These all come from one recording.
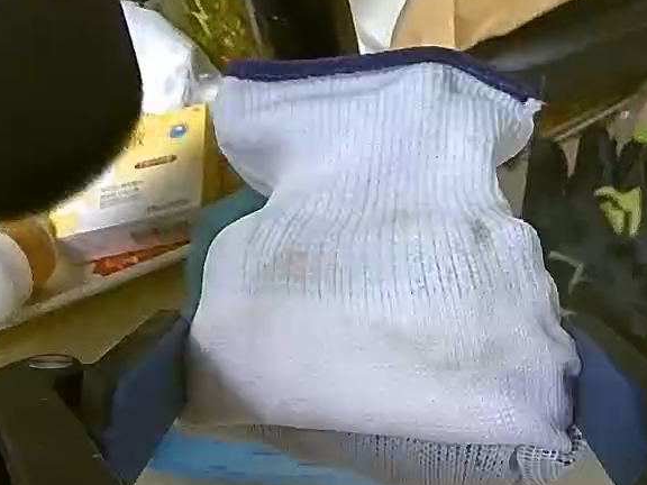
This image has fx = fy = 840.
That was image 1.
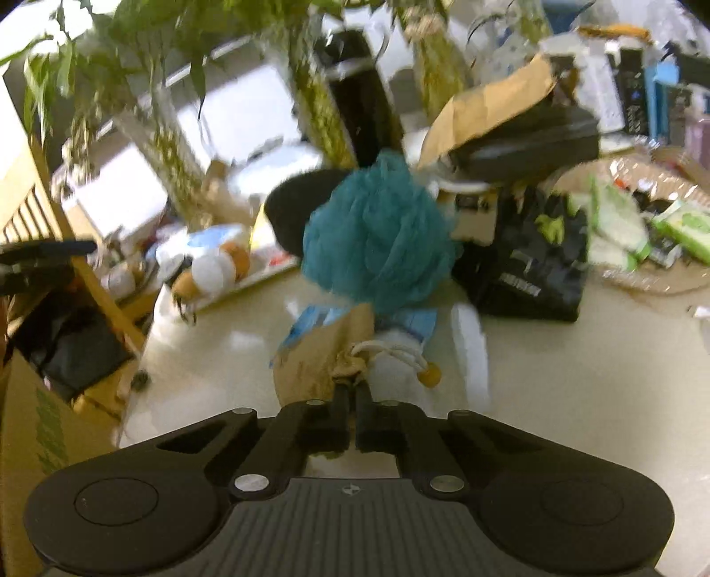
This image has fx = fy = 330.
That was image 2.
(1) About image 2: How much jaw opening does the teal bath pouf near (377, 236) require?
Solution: 4.3 inches
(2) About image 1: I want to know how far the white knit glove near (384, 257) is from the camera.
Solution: 4.9 inches
